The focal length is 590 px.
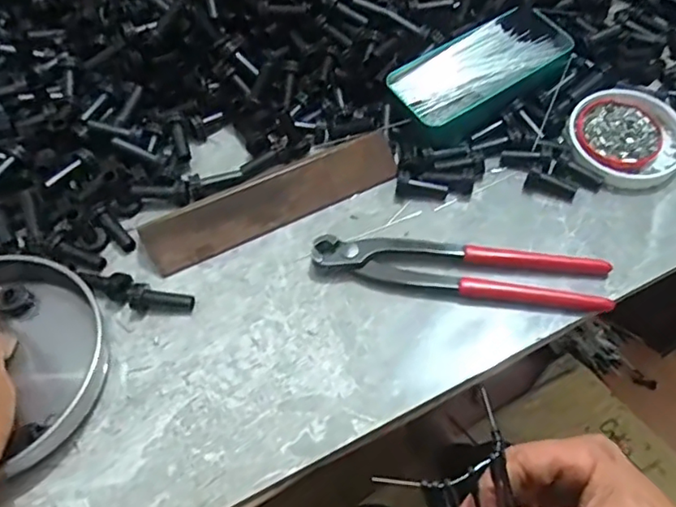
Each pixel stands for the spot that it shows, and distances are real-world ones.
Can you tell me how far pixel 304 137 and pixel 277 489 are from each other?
0.253 metres

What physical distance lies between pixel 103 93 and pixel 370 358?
11.43 inches

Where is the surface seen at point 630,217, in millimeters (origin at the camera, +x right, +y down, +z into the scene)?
(216, -27, 413)

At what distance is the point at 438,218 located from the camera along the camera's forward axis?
1.394 ft

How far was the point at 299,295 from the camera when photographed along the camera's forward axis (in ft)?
1.323

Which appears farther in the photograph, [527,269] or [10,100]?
[10,100]

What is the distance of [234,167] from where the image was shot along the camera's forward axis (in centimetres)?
46.9

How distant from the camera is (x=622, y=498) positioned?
0.257m

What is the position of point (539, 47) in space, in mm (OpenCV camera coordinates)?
(167, -171, 475)

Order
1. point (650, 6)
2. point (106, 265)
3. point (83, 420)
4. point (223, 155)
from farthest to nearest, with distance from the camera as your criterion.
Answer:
point (650, 6)
point (223, 155)
point (106, 265)
point (83, 420)

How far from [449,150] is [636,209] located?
14.7 cm

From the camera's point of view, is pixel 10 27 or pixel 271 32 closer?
pixel 271 32

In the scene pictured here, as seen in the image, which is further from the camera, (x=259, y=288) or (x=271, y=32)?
(x=271, y=32)

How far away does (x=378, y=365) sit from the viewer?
1.223 feet

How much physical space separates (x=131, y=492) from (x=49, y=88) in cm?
32.3

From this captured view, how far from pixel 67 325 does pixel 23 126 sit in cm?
15.8

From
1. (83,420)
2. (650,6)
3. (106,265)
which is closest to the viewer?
(83,420)

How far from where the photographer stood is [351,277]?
0.401 metres

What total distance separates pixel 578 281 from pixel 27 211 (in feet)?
1.248

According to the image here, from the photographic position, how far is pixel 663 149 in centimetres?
43.6

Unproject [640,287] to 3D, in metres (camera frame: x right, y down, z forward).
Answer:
(0.209, 0.024, 0.385)

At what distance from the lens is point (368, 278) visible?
1.305ft

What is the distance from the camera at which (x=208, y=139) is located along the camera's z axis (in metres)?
0.485
